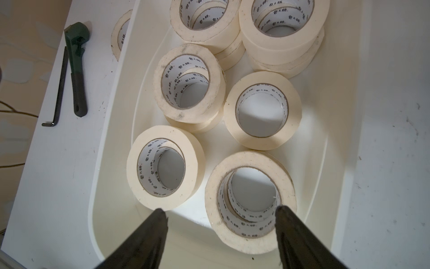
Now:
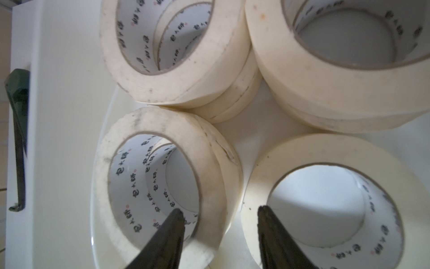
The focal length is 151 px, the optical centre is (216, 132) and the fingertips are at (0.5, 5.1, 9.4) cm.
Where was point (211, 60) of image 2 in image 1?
[222, 27]
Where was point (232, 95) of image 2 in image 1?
[228, 50]
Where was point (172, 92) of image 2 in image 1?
[203, 38]
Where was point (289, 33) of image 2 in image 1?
[252, 22]
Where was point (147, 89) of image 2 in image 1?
[191, 36]
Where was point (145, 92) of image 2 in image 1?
[190, 37]
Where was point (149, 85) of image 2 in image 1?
[192, 34]
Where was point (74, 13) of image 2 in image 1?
out of view
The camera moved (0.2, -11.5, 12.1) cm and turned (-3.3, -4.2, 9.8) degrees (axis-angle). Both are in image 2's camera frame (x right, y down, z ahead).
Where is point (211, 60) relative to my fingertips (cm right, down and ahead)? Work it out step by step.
Same point in image 1: (222, 27)
Lens distortion: small, but non-square pixels can throw off triangulation
Estimated depth ≈ 9.1 cm
Right of the camera ≈ -0.3 cm
Down from the camera ≈ -4.1 cm
Offset = (right, down, depth) - fingertips = (-0.3, -4.1, 9.1) - (0.5, 5.1, 9.4) = (-0.8, -9.2, -0.3) cm
Between the fingers? no
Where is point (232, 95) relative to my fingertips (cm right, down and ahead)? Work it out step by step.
Same point in image 1: (228, 50)
Lens distortion: small, but non-square pixels can throw off triangulation
Estimated depth ≈ 11.8 cm
Right of the camera ≈ 1.3 cm
Down from the camera ≈ -2.7 cm
Offset = (right, down, depth) - fingertips = (1.3, -2.7, 11.8) - (0.5, 5.1, 9.4) = (0.8, -7.8, 2.4) cm
Between the fingers? no
